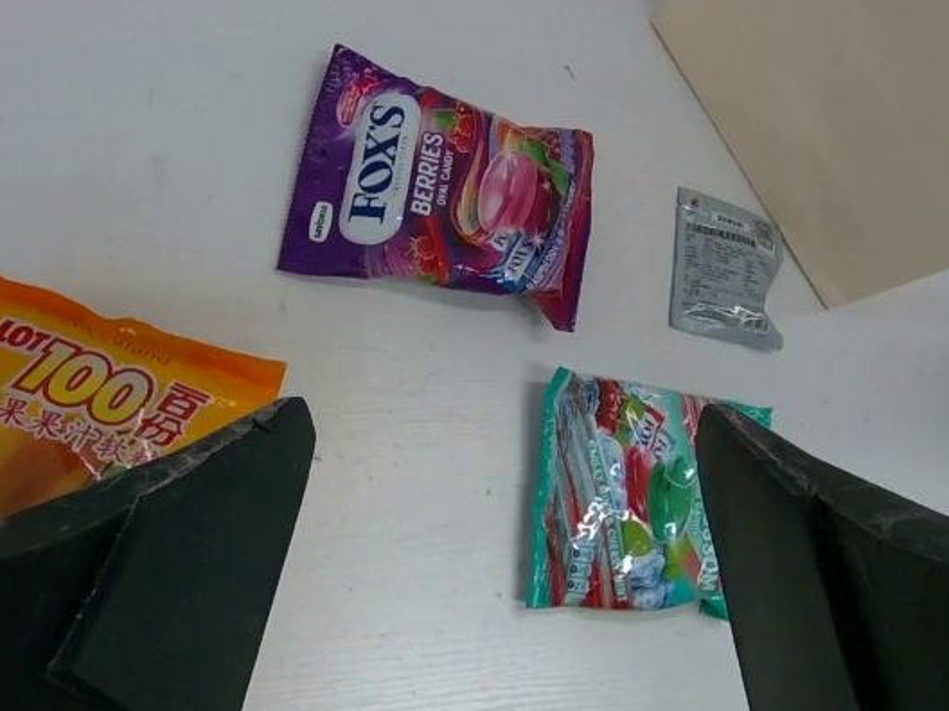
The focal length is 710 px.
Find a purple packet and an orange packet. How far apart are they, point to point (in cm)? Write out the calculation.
Purple packet: pixel (425, 187), depth ~ 39.4 cm
Orange packet: pixel (78, 395), depth ~ 26.6 cm
Gap across the image ~ 15.6 cm
Depth gap = 39.4 - 26.6 = 12.8 cm
Straight-line distance = sqrt(gap across the image**2 + depth gap**2) = sqrt(15.6**2 + 12.8**2) = 20.2 cm
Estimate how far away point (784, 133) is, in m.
0.502
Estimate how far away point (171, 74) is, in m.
0.378
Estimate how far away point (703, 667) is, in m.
0.421
